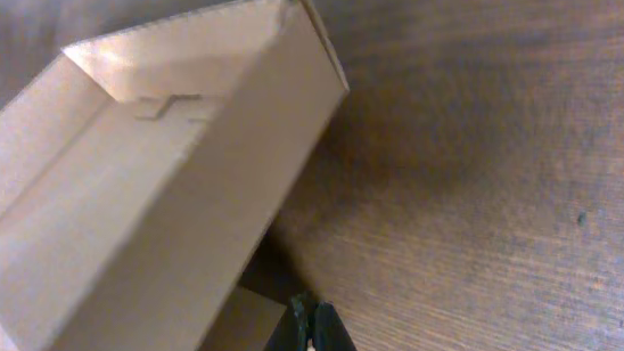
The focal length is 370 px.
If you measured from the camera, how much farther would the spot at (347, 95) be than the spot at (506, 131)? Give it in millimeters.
36
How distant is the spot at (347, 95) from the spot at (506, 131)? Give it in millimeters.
63
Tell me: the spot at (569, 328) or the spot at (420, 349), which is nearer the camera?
spot at (569, 328)
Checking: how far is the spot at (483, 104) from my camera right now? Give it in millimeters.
123
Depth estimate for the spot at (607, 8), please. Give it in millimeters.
102
